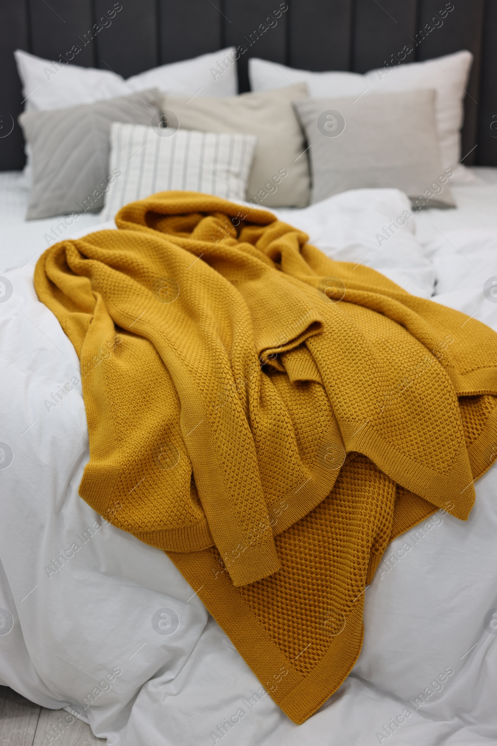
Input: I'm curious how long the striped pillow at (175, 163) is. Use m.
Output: about 0.39 m
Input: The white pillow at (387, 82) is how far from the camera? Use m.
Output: about 2.33 m
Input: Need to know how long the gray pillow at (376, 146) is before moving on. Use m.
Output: about 0.45 m
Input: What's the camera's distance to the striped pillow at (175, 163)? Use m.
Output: about 2.02 m
